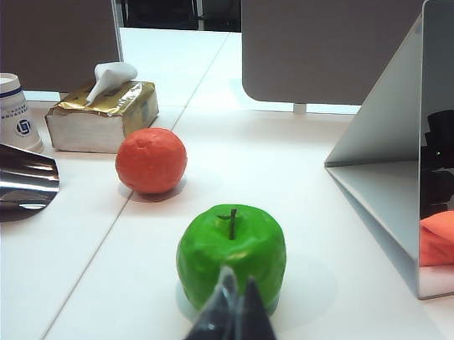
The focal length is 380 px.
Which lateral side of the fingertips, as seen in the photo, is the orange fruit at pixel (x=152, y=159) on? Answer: left
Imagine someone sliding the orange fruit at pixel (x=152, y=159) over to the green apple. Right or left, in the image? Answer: right
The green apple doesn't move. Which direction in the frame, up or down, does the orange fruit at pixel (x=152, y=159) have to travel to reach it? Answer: down
